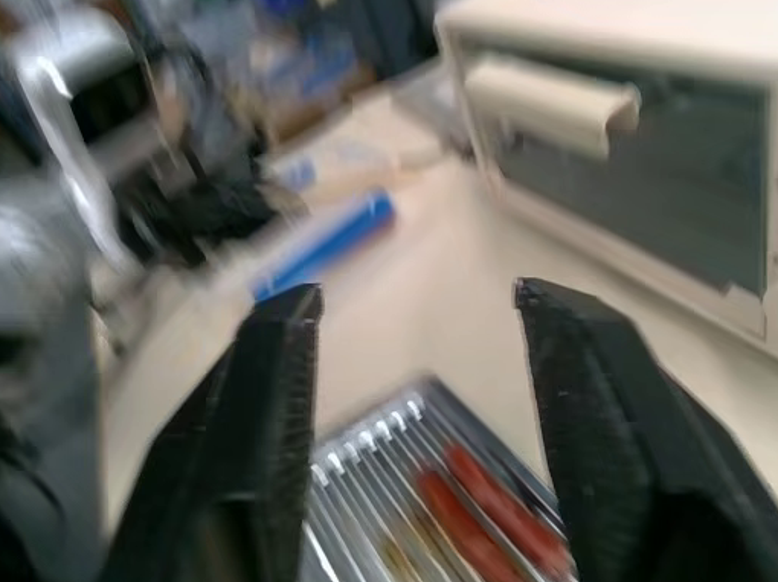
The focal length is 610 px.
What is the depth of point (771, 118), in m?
0.256
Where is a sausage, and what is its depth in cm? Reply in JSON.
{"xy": [525, 529], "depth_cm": 31.7}
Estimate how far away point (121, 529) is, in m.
0.059
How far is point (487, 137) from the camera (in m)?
0.501
